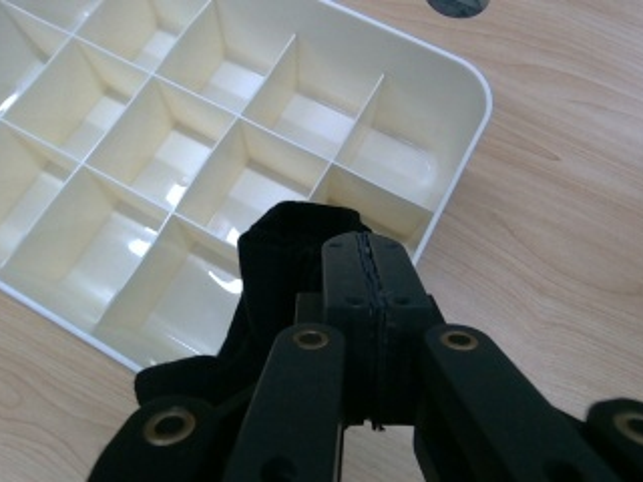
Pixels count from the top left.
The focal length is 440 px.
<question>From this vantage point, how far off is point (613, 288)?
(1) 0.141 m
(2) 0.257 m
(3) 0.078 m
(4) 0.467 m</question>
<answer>(2) 0.257 m</answer>
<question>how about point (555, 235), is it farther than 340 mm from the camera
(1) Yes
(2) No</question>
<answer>(2) No</answer>
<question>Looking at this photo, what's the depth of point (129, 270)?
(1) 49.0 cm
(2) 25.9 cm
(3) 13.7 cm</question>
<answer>(2) 25.9 cm</answer>
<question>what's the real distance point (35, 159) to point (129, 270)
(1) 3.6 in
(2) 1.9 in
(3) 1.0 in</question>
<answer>(1) 3.6 in</answer>
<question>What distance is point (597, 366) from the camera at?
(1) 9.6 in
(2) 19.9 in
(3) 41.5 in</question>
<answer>(1) 9.6 in</answer>
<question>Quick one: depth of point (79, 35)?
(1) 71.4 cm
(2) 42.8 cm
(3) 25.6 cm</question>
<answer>(3) 25.6 cm</answer>
